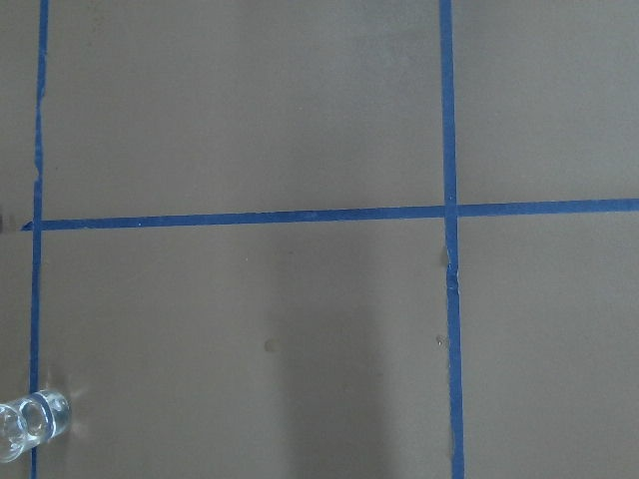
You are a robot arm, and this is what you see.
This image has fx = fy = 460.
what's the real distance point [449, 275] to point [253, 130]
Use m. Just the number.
0.221
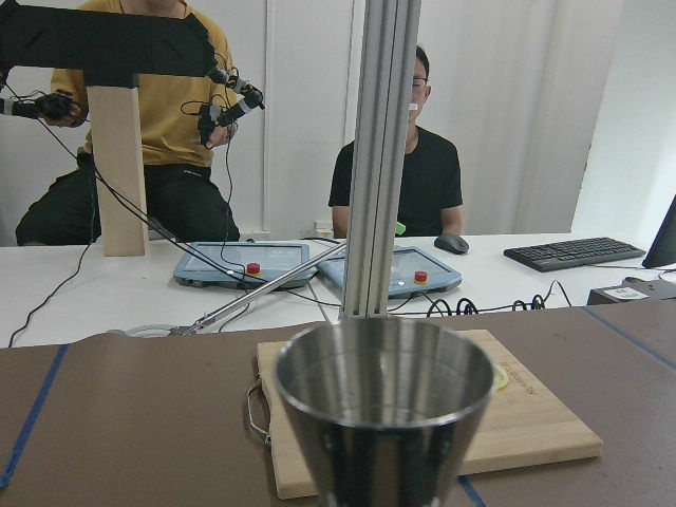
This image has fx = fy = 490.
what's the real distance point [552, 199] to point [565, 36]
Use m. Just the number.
0.768
